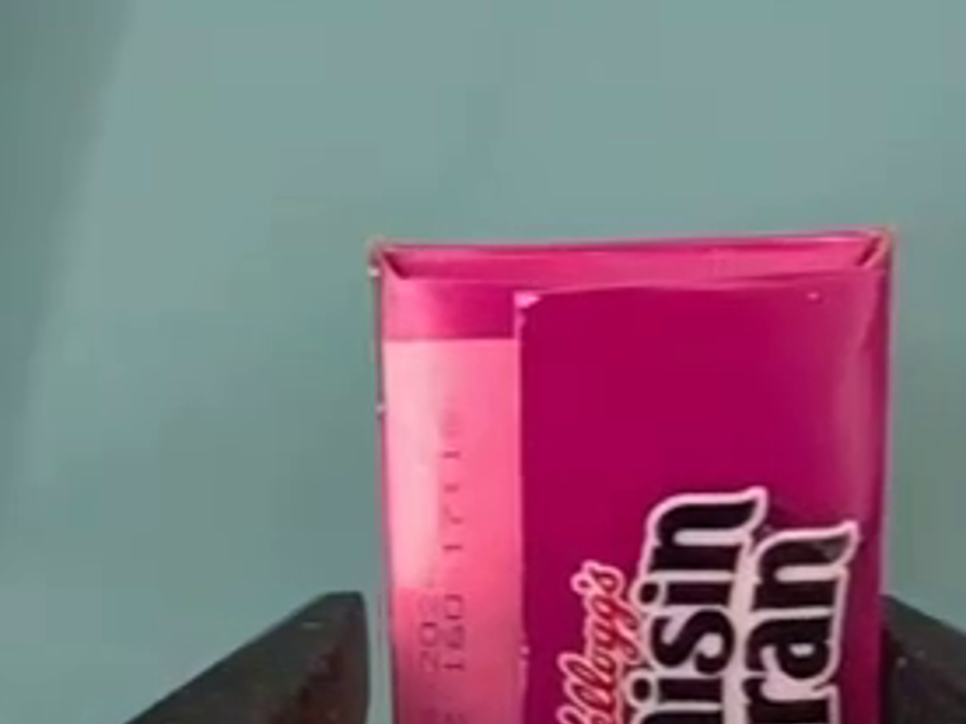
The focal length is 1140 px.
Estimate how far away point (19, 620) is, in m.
0.226
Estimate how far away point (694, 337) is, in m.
0.091
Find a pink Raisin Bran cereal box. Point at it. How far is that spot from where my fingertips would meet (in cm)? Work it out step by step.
Where the fingertips would meet: pixel (608, 643), depth ≈ 11.0 cm
Pink Raisin Bran cereal box: pixel (638, 386), depth ≈ 9.1 cm
Forward = object depth - fingertip depth = 9.1 - 11.0 = -1.9 cm
Right of the fingertips ≈ 0.1 cm
Down from the fingertips ≈ -2.4 cm
Total distance = √(forward² + right² + down²) = √((-1.9)² + 0.1² + (-2.4)²) = 3.1 cm
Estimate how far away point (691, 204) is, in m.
0.211
